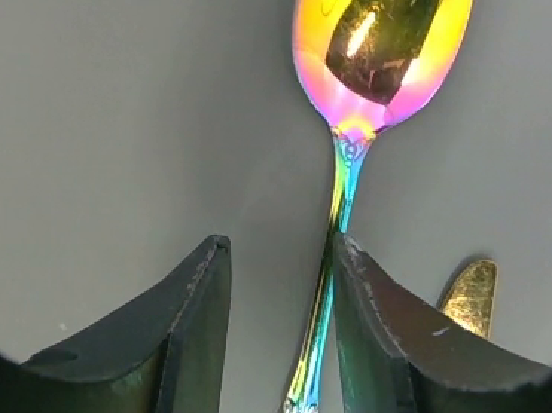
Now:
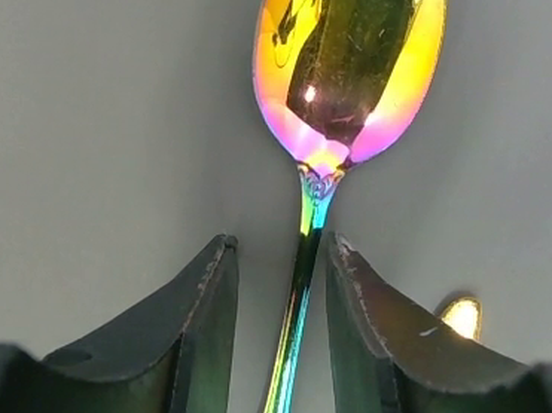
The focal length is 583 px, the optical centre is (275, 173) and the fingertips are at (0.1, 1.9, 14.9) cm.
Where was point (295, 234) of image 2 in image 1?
[326, 201]
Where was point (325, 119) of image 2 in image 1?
[362, 78]
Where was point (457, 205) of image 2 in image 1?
[474, 173]
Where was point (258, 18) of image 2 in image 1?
out of view
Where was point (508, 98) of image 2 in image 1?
[523, 74]
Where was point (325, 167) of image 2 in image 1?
[356, 130]
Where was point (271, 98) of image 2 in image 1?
[310, 54]
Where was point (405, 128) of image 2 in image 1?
[433, 94]
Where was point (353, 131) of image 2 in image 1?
[390, 92]
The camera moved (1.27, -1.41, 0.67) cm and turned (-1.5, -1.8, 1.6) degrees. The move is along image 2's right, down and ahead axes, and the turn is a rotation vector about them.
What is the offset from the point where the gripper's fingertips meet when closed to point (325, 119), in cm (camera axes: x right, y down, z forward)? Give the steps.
In image 1: (362, 78)
Lens distortion: small
With the camera's turn undone = (362, 78) rotated by (1.5, 1.8, -1.6) degrees = (378, 59)
Shift in y = 59 − 119 = -60 px
Pixels from centre = 59 − 173 = -114 px
Depth = (focal length × move down − pixels from centre × move ahead) / shift = (583 × (-1.41) − (-114) × 0.67) / (-60) = (-822.03 − (-76.38)) / (-60) = -745.65 / (-60) = 12.4 cm
Right of the camera = (x − centre x) × depth / focal length = (325 − 275) × 12.4 / 583 = 1.1 cm
Down from the camera = (y − centre y) × depth / focal length = (119 − 173) × 12.4 / 583 = -1.1 cm
From the fingertips = (right, down, depth) − fingertips = (1.1, -1.1, 12.4) − (0.1, 1.9, 14.9) = (1.0, -3.0, -2.5) cm
Between the fingers? no
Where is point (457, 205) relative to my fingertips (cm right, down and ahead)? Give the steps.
In image 1: (474, 173)
Lens distortion: small
With the camera's turn undone = (474, 173) rotated by (1.5, 1.8, -1.6) degrees = (494, 152)
Shift in y = 152 − 205 = -53 px
Pixels from centre = 152 − 173 = -21 px
Depth = (focal length × move down − pixels from centre × move ahead) / shift = (583 × (-1.41) − (-21) × 0.67) / (-53) = (-822.03 − (-14.07)) / (-53) = -807.96 / (-53) = 15.2 cm
Right of the camera = (x − centre x) × depth / focal length = (457 − 275) × 15.2 / 583 = 4.7 cm
Down from the camera = (y − centre y) × depth / focal length = (205 − 173) × 15.2 / 583 = 0.8 cm
From the fingertips = (right, down, depth) − fingertips = (4.7, 0.8, 15.2) − (0.1, 1.9, 14.9) = (4.6, -1.1, 0.3) cm
Between the fingers? maybe
